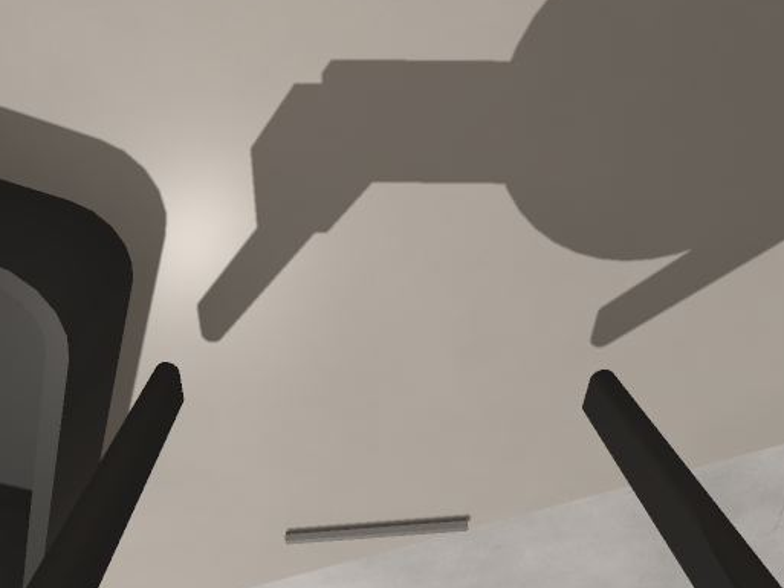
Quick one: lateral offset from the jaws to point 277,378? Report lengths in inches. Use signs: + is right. -1.2
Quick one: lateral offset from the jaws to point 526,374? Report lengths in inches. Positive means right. 1.8
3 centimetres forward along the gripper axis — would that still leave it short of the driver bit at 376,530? nope
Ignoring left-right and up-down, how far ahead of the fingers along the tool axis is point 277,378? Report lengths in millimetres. 18
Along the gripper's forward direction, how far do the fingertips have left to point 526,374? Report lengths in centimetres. 1.8
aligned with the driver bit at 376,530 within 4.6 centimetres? nope
